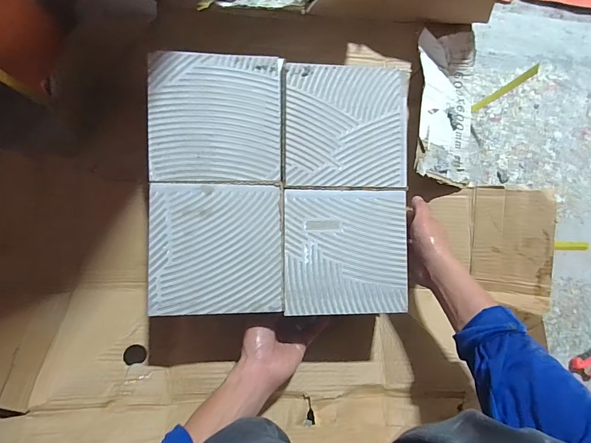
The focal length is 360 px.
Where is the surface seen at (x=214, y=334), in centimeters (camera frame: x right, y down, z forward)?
(-11.7, 16.5, 53.8)

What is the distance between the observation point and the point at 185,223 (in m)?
0.42

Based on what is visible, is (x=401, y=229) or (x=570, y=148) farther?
(x=570, y=148)

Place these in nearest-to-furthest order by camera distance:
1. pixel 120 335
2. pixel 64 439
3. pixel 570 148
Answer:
pixel 64 439 < pixel 120 335 < pixel 570 148

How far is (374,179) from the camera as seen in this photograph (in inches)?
17.14

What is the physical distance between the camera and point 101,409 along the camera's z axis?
0.47m

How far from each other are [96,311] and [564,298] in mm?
747

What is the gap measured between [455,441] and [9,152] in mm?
621

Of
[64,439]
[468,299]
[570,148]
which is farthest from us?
[570,148]

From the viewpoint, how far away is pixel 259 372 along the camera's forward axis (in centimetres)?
42.0

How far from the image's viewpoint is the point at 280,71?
0.43m

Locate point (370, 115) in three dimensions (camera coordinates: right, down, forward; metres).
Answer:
(0.094, -0.130, 0.435)

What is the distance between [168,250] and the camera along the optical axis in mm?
419

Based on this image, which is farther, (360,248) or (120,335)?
(120,335)

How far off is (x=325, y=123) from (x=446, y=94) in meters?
0.25

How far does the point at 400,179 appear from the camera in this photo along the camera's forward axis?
433 mm

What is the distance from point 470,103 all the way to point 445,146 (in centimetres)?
10.8

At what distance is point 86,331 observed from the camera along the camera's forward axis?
0.51m

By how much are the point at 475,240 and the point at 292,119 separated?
347 mm

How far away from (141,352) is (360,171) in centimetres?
38.8

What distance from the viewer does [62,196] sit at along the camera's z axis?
552 millimetres

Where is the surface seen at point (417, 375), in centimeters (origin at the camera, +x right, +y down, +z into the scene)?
(17.8, 22.4, 51.0)

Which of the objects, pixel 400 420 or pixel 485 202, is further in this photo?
pixel 485 202
